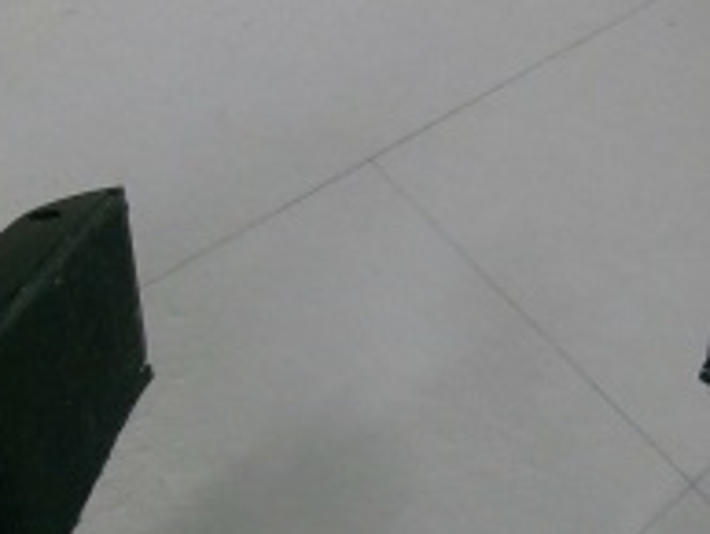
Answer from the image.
Question: Can you tell if the point at (597, 366) is more than 0.3 m away from the camera?
(A) Yes
(B) No
Answer: (B) No

Question: quick q: the point at (82, 278) under 0.2 m from the cam?
(A) No
(B) Yes
Answer: (B) Yes

Question: Identify whichever of the point at (9, 399) and the point at (193, 495) lies farther from the camera.
(A) the point at (9, 399)
(B) the point at (193, 495)
Answer: (B) the point at (193, 495)

